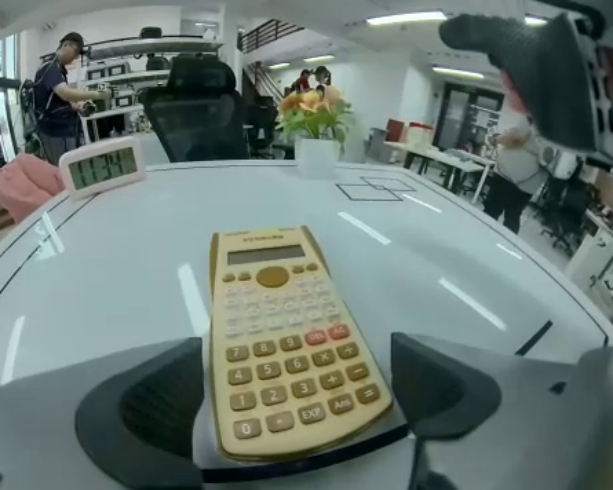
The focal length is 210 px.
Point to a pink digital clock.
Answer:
(101, 167)

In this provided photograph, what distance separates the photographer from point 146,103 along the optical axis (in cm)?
58.1

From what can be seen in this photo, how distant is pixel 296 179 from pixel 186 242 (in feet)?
0.72

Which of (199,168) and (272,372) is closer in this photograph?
(272,372)

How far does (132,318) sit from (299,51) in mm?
6035

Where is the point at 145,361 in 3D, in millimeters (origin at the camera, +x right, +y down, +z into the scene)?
(-50, 37, 50)

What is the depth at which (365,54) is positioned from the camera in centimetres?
359.6

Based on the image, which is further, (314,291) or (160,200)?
(160,200)

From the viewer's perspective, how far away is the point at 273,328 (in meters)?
0.10

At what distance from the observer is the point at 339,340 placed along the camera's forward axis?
0.10m

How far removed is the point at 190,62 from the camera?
0.62 metres

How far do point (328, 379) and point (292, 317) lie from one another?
0.04 m

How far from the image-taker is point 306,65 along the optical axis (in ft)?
13.79

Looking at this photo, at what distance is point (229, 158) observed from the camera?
36.52 inches

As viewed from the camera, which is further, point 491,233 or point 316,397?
point 491,233

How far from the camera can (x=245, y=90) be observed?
411.5 cm

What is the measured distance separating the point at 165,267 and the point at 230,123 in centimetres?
98.5

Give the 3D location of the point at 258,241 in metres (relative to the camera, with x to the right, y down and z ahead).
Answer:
(-0.038, -0.003, 0.159)
